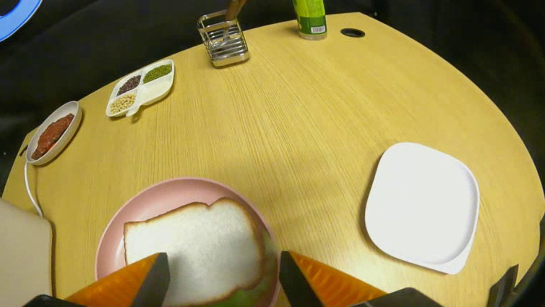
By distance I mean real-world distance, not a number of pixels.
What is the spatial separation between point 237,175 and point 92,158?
0.931 ft

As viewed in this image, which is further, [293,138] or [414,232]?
[293,138]

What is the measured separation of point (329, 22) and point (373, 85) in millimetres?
314

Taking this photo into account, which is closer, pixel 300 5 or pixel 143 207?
pixel 143 207

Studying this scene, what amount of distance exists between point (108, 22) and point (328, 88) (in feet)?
1.81

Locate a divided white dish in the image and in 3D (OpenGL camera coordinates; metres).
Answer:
[140,87], at (-0.266, 0.162, -0.420)

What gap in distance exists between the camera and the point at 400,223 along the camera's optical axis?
19.7 cm

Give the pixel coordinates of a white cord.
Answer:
[30, 189]

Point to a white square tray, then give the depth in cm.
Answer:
(421, 207), 20.3 cm

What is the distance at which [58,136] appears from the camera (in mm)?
388

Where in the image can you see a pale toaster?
(1,254)

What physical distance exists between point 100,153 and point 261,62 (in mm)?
361

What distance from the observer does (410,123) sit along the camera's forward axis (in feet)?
0.96

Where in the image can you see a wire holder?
(223,39)

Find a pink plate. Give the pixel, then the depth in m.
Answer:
(131,207), 0.227 m

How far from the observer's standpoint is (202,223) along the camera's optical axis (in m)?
0.20

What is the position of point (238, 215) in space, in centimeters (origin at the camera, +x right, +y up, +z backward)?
(-2.9, -6.3, -20.4)

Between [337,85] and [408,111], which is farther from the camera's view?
[337,85]

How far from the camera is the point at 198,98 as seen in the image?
389mm

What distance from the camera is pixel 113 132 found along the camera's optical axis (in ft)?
1.22

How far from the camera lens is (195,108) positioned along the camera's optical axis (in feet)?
1.21

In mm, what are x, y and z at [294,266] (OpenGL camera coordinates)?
(16, -78, -129)

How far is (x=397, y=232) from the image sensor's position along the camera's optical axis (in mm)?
192
